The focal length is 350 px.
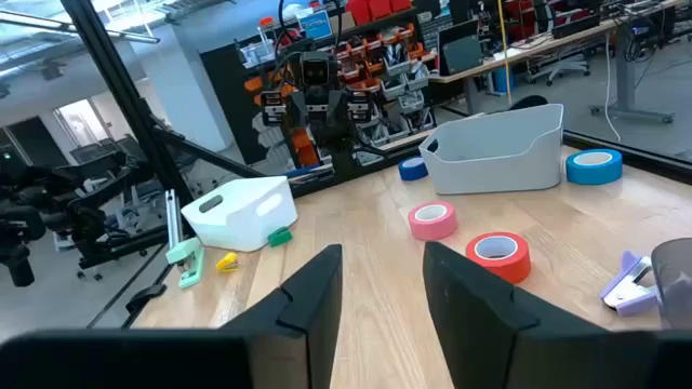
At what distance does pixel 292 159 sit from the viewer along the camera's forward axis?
2.89 metres

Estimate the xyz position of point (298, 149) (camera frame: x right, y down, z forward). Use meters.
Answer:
(-0.396, -0.378, 2.812)

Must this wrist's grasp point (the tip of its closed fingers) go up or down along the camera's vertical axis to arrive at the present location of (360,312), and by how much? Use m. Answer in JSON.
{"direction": "down", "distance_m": 0.105}

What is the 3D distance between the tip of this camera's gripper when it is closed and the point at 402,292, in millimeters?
285

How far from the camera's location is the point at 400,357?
300 millimetres

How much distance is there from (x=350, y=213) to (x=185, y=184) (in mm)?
390

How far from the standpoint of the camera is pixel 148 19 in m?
4.24

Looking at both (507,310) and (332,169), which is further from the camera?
(332,169)

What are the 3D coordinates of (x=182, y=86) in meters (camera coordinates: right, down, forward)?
(-2.168, -1.432, 4.522)

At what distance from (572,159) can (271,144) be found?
2608mm

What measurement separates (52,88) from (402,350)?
5.19 meters

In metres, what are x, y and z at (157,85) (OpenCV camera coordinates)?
(-2.475, -1.436, 4.483)

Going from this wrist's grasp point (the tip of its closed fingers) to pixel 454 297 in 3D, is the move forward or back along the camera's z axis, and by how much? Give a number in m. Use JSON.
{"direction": "back", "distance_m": 0.029}

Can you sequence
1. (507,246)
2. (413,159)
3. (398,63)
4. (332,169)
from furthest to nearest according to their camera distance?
(398,63)
(332,169)
(413,159)
(507,246)

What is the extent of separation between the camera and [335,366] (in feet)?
1.03

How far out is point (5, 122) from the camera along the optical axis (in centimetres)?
381.7

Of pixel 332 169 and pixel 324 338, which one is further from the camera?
pixel 332 169

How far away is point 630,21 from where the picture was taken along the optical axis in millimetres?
2177

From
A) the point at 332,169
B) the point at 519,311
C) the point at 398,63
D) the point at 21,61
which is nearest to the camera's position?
the point at 519,311

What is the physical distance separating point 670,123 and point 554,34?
1009mm

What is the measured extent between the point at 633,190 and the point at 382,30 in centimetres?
207.7

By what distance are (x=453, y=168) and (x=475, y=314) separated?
1.550 ft

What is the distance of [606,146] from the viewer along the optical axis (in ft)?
1.61

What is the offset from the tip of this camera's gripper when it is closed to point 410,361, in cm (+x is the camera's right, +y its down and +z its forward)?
(4.2, 12.1, 18.5)

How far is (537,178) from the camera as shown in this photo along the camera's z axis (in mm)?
468

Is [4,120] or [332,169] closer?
[332,169]

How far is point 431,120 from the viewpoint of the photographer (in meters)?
2.39
